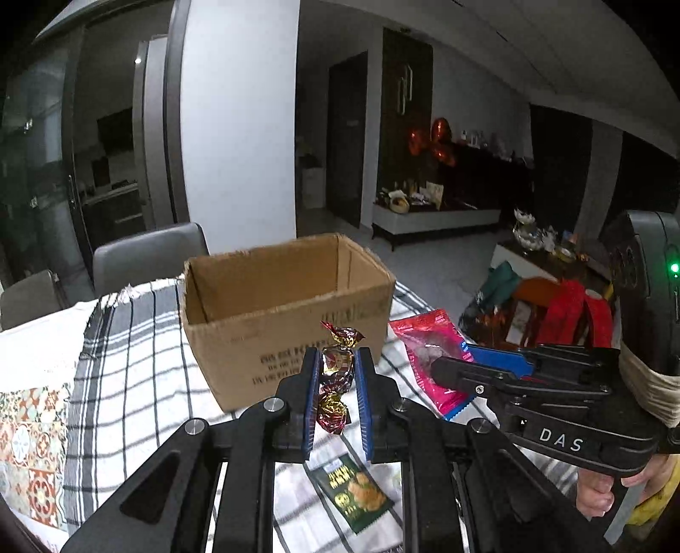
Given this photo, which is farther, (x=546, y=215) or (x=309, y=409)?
(x=546, y=215)

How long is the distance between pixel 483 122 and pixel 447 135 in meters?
0.986

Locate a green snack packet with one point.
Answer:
(355, 493)

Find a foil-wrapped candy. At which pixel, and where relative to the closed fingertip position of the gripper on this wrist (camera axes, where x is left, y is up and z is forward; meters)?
(336, 370), offset (0.000, -0.005, -0.008)

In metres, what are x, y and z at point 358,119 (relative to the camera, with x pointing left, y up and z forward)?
(-0.231, 1.861, 2.430)

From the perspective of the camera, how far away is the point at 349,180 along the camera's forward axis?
2911 mm

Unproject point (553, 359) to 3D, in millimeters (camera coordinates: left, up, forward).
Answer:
(-141, -45, 122)

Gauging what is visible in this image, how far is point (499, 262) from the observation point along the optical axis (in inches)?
69.43

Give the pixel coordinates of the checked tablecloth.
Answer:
[128,361]

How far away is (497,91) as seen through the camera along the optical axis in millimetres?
2387

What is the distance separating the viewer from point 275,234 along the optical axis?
1465 mm

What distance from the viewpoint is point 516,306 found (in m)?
0.524

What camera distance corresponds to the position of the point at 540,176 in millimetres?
3090

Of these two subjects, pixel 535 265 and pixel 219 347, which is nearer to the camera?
pixel 219 347

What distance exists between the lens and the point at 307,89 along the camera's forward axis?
2.795 m

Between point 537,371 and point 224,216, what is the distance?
4.673 feet

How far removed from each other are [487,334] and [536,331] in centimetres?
15.0

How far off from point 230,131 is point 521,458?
1418 mm

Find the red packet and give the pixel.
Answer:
(425, 340)

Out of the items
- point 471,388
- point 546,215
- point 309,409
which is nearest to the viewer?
point 309,409

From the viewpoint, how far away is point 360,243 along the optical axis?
2594 millimetres
